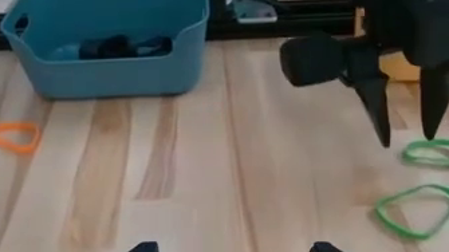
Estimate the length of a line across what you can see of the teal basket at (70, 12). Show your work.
Actual size ≈ 18.9 cm
Opposite edges: (9, 42), (206, 33)
Size in the image = sqrt((206 - 9)^2 + (42 - 33)^2) = 197 px
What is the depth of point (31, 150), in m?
0.405
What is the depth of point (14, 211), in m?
0.349
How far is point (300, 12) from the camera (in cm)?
56.1
